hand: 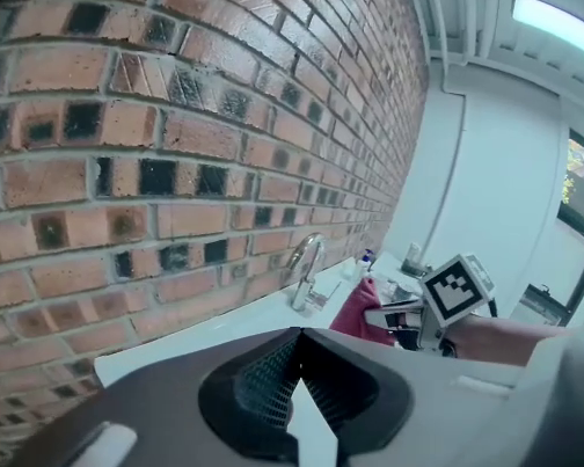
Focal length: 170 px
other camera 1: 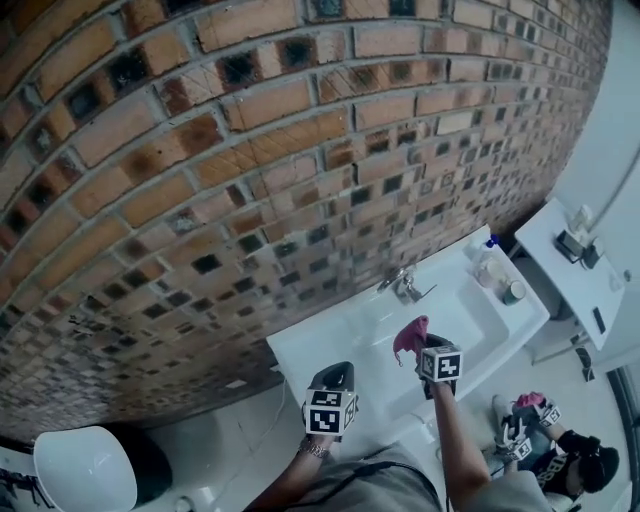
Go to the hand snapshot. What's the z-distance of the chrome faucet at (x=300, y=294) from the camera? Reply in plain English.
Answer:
I'd say 47.4 centimetres.
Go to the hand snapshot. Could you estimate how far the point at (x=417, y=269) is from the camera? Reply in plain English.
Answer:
Around 106.2 centimetres.
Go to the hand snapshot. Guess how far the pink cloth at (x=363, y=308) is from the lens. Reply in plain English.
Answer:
Somewhere near 26.4 centimetres.
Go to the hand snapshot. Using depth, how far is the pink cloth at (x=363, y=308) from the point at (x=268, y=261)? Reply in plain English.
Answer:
That's roughly 23.9 centimetres.
